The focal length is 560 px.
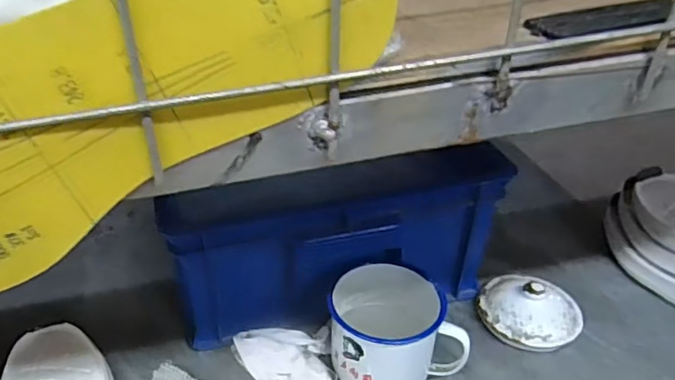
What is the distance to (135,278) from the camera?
76.5 centimetres

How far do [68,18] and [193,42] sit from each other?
0.039 m

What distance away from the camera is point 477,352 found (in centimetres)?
60.0

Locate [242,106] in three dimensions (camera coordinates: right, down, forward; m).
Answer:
(-0.035, -0.030, 0.201)

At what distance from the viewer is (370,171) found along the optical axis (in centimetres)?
52.9

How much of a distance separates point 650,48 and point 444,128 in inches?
3.43

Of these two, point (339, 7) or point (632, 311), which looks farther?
point (632, 311)

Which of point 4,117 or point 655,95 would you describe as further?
point 655,95

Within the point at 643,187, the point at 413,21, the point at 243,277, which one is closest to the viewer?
the point at 413,21

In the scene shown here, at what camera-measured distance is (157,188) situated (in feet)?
0.667

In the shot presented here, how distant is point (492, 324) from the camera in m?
0.614

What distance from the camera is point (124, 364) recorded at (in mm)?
564

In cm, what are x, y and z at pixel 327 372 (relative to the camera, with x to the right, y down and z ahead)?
(-1.2, 17.9, 54.0)

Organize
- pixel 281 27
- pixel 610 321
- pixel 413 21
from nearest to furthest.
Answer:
pixel 281 27 → pixel 413 21 → pixel 610 321

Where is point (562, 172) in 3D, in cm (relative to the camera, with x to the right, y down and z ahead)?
(35.9, -2.5, 97.5)

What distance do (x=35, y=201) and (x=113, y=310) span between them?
47.7 centimetres

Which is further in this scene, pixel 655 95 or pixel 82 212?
pixel 655 95

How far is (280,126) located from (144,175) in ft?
0.176

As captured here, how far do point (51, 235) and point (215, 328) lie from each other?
0.398 m

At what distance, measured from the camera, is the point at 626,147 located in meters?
0.950

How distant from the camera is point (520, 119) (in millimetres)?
248

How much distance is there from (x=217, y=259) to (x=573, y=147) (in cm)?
66.9

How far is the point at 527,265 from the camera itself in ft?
2.397
